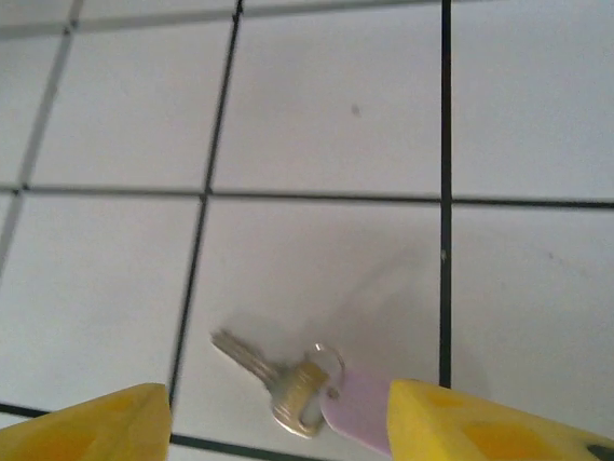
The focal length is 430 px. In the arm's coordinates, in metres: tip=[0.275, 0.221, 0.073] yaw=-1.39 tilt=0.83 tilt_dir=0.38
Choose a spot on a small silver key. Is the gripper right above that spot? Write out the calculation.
Small silver key: at (271, 378)
Going straight down, the gripper lands at: (315, 401)
Error right in the picture ≈ -0.017 m
Error up in the picture ≈ 0.008 m
Picture right, in the arm's axes = (cos(yaw), sin(yaw)) = (cos(-1.39), sin(-1.39)) = (0.180, -0.984)
Picture up, in the arm's axes = (-sin(yaw), cos(yaw)) = (0.984, 0.180)
Move = error right × picture right + error up × picture up = -0.017 × (0.180, -0.984) + 0.008 × (0.984, 0.180) = (0.005, 0.018) m
New position = tip + move = (0.275, 0.221) + (0.005, 0.018) = (0.280, 0.239) m
Length of the move = √(0.005² + 0.018²) = 0.019 m
Lined up (within 0.02 m)? 0.019 < 0.02, so yes
